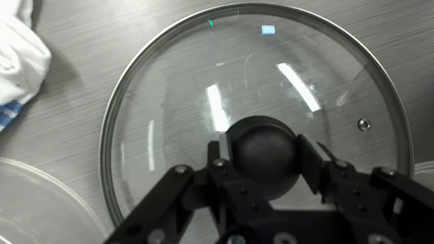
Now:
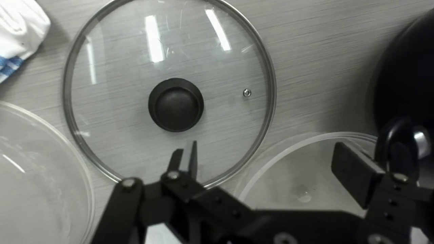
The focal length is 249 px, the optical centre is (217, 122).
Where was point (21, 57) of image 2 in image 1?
[20, 101]
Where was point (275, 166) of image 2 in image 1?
hidden
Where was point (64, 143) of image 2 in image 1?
[76, 202]
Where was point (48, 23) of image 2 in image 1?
[48, 55]
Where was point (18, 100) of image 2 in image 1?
[19, 154]
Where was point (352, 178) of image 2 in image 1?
on the gripper
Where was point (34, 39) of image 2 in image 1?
[33, 77]
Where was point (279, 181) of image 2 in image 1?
hidden
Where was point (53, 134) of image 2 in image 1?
[63, 192]
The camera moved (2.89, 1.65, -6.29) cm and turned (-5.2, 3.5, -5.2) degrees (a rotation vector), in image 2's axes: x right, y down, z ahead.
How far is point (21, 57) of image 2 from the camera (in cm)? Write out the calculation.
In image 1: (20, 101)
Lens distortion: small
Without the rotation = (20, 101) rotated by (5.2, -3.5, 5.2) degrees = (-5, 56)
Parallax in x = -5 - 21 = -26 px
Pixels from centre = -5 - 217 = -222 px
Depth = (focal length * move right - pixels from centre * move ahead) / parallax = (249 * 2.89 - (-222) * (-6.29)) / (-26) = (719.61 - 1396.38) / (-26) = -676.77 / (-26) = 26.0 cm
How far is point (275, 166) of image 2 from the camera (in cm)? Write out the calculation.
In image 1: hidden, so can't triangulate
Depth by eye ≈ 33.9 cm
